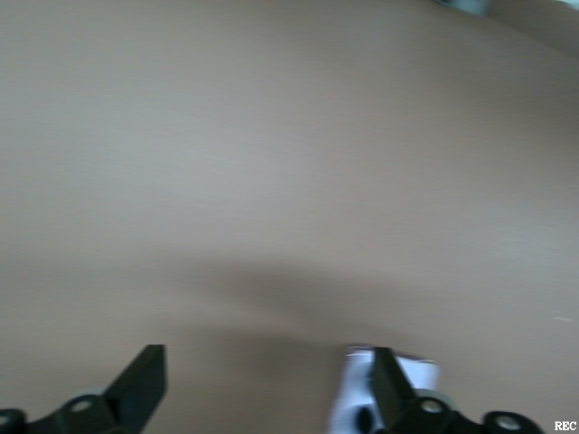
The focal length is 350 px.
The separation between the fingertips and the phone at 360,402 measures 21 cm.
